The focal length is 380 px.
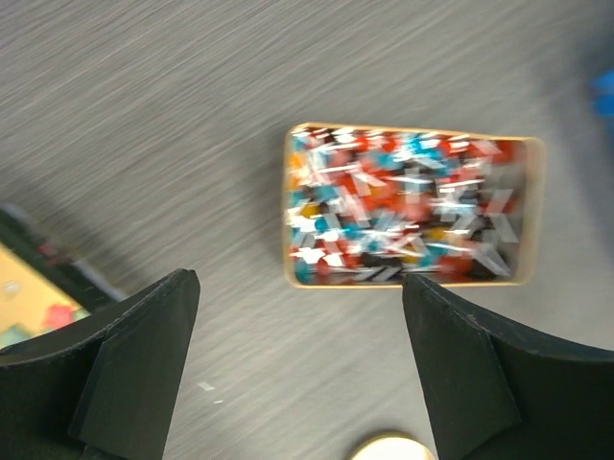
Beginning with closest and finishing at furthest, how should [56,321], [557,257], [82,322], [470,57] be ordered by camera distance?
[82,322] → [56,321] → [470,57] → [557,257]

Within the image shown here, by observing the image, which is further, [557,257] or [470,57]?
[557,257]

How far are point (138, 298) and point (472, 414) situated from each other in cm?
9.3

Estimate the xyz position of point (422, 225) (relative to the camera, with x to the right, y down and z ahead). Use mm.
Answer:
(95, -5, 312)

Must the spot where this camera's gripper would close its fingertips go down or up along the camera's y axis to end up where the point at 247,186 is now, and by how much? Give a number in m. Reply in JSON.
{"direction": "up", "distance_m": 0.055}

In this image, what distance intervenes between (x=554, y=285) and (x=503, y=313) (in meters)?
0.060

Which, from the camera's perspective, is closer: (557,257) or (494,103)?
(494,103)

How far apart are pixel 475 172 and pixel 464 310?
25.1 cm

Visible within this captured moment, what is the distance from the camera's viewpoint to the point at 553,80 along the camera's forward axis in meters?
0.335

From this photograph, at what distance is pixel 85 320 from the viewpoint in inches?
3.63

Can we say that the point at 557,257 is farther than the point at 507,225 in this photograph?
Yes

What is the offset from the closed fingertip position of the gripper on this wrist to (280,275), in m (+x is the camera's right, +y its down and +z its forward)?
(-0.019, 0.018, 0.165)

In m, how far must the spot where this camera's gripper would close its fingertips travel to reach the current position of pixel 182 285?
0.044

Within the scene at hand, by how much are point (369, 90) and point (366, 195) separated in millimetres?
87

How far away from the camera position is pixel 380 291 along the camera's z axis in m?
0.331

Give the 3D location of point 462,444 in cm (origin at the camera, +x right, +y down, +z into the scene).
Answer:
(3.9, 5.3, 9.3)

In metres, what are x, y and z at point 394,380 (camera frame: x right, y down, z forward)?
(0.080, 0.137, 0.344)

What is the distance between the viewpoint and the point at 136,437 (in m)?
0.095

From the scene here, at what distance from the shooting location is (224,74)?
28.9cm

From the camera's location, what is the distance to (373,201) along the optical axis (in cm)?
30.4

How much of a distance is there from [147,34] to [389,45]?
188mm

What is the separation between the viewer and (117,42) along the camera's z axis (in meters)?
0.274

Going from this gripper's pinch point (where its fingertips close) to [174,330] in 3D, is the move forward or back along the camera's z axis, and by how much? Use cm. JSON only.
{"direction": "back", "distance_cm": 2.8}

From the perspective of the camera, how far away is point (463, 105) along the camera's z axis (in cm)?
32.4

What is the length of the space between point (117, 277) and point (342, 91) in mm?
232

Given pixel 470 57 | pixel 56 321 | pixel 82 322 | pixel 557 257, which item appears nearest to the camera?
pixel 82 322

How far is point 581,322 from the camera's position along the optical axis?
372mm
